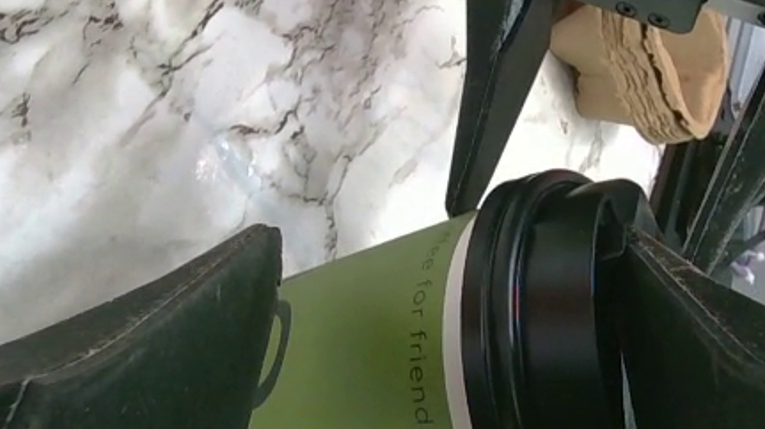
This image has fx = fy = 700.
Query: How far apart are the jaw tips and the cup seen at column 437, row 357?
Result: 2.6 cm.
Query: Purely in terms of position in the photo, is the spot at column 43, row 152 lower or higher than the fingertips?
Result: Higher.
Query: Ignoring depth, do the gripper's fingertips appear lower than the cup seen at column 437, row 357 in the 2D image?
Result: No.
